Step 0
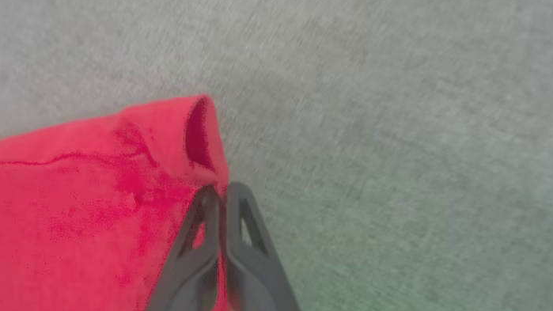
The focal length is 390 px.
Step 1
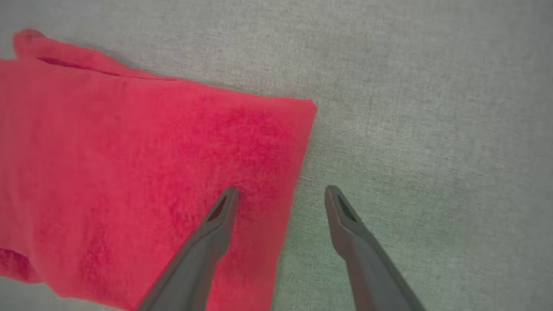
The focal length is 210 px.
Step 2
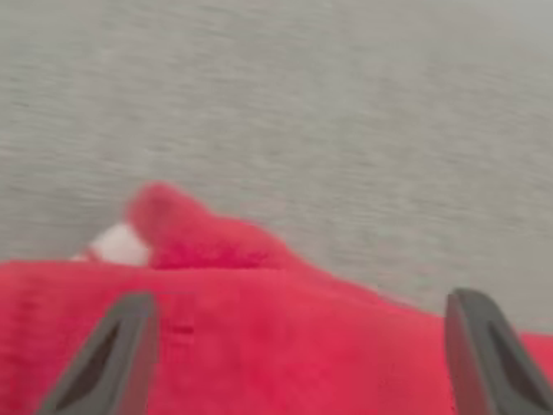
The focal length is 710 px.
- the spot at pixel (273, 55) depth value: 27.4 centimeters
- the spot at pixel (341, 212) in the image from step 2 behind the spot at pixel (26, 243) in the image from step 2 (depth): 4.7 centimeters
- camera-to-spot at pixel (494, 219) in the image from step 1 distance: 13.4 centimeters
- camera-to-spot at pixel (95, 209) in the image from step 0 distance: 13.7 centimeters
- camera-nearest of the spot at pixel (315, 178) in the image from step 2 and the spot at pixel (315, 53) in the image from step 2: the spot at pixel (315, 178) in the image from step 2
